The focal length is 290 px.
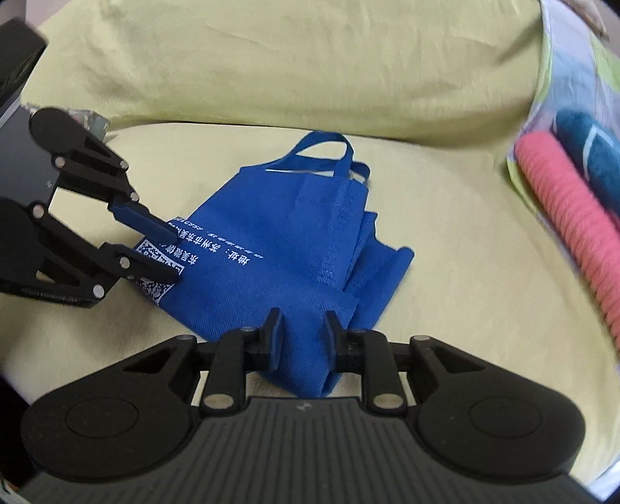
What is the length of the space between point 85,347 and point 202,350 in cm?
14.5

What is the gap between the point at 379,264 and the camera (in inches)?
8.10

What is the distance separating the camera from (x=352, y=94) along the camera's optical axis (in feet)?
1.441

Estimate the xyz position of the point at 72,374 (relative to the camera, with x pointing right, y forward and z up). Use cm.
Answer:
(-16.0, 13.6, -8.5)

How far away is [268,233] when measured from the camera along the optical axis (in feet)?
0.693

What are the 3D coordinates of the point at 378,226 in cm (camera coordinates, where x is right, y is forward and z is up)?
(7.4, 27.4, 2.6)

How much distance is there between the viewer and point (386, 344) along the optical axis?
8.8cm

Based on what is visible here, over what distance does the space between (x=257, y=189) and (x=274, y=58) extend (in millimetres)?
342

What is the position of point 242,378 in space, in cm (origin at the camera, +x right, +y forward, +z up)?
(-1.6, 6.8, -3.3)

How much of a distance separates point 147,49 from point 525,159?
0.772 m

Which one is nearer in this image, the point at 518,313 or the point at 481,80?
the point at 518,313

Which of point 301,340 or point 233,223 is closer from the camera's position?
point 301,340

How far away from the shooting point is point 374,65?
39.9cm

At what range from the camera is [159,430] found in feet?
0.143

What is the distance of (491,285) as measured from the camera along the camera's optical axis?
0.222 m

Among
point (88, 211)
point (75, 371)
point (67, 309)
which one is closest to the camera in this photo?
point (75, 371)

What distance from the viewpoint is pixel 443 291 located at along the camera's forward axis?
8.39 inches

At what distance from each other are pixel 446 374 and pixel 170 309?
17.7 centimetres

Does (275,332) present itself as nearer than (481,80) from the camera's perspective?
Yes

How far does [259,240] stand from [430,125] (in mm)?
425

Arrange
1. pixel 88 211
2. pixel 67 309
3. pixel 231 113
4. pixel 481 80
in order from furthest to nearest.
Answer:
pixel 231 113 > pixel 481 80 > pixel 88 211 > pixel 67 309

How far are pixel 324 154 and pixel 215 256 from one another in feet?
0.861

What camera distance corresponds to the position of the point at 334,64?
411mm
